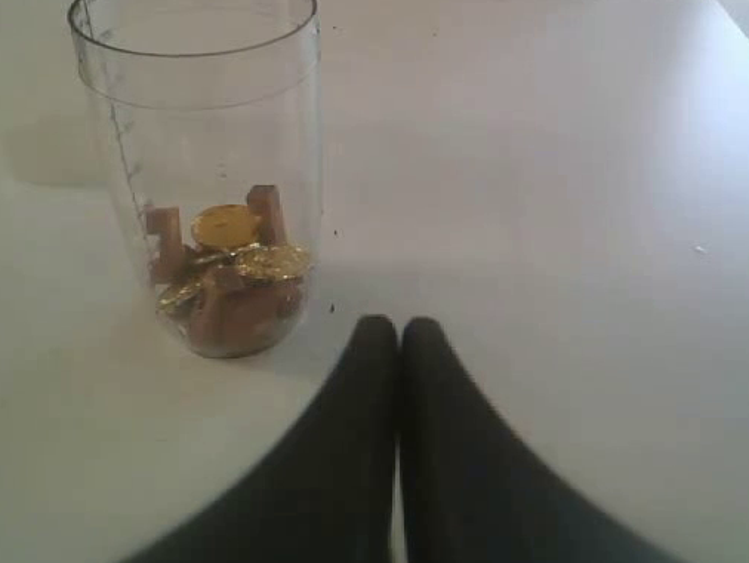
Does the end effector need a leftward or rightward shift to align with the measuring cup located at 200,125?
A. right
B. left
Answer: B. left
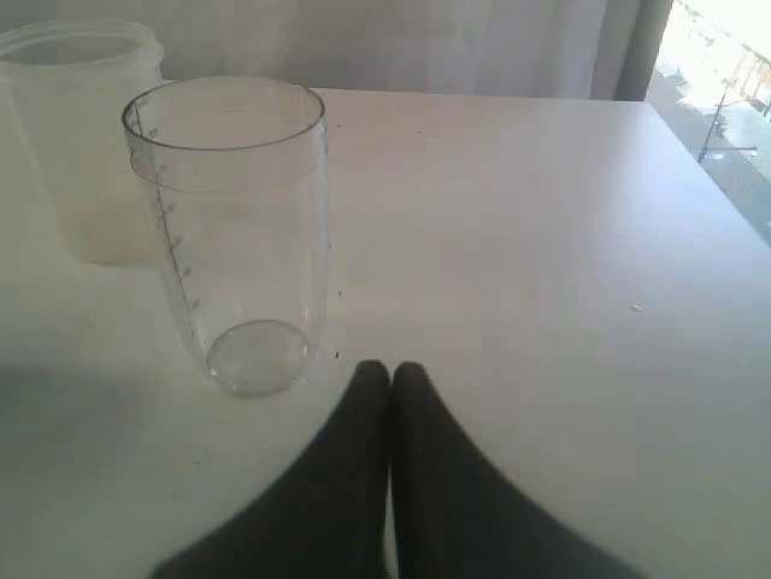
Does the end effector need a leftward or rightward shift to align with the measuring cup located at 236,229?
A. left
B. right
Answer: A. left
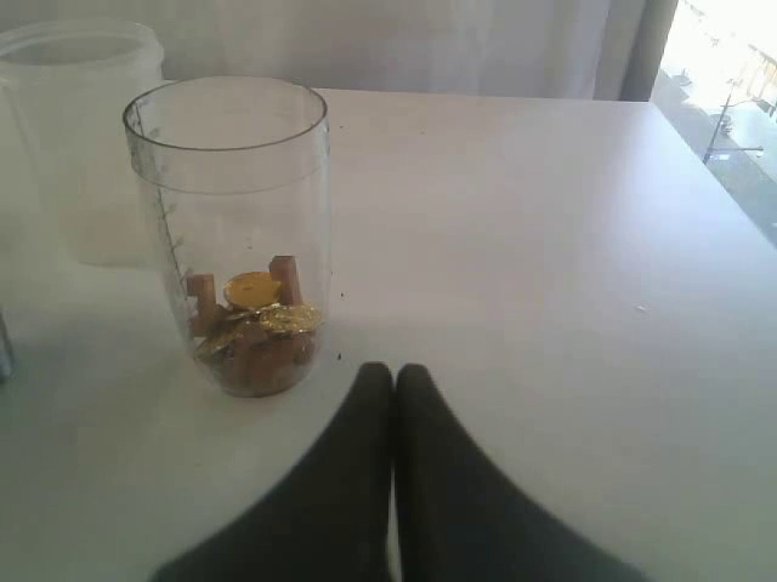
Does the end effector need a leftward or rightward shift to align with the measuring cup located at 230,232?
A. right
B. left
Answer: B. left
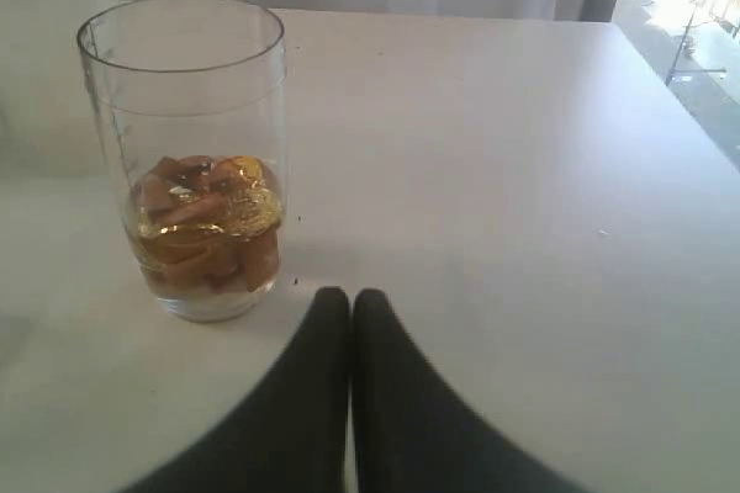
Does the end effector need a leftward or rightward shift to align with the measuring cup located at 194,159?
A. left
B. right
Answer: A. left
